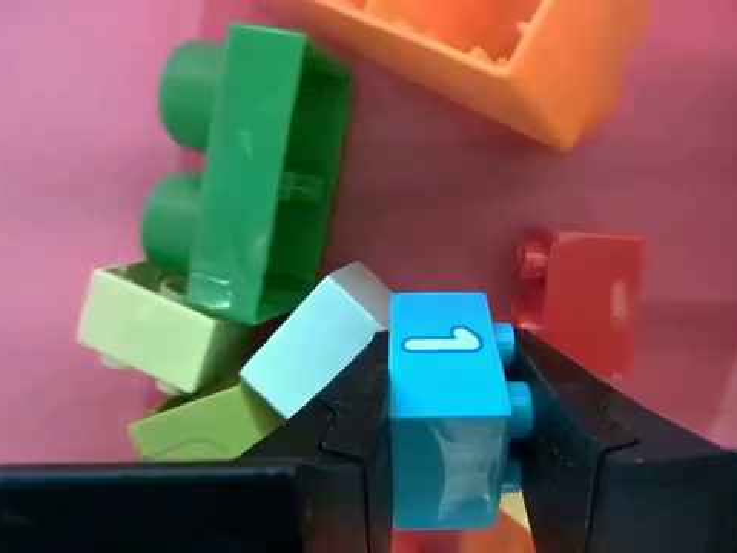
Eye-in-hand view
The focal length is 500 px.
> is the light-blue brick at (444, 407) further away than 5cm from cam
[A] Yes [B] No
A
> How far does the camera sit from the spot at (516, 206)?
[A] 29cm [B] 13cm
B
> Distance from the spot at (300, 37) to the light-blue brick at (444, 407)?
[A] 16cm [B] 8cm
B
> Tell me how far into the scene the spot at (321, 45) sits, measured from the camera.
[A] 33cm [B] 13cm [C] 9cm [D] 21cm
B
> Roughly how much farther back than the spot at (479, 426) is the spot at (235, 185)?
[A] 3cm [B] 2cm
A
